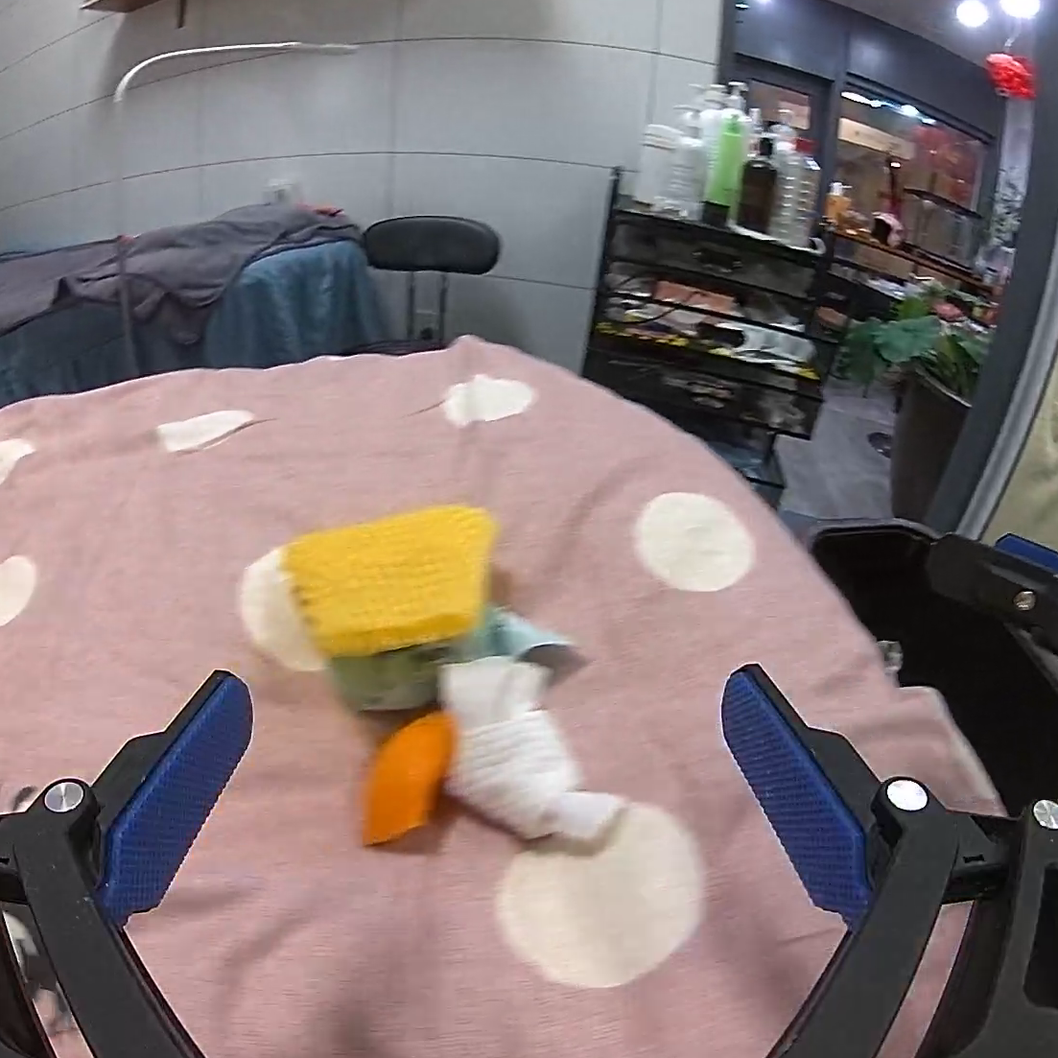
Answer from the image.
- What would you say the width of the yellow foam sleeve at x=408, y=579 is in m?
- 0.079m
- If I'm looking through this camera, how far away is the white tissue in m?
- 0.184m
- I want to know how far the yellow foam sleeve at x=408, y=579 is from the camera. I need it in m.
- 0.227m
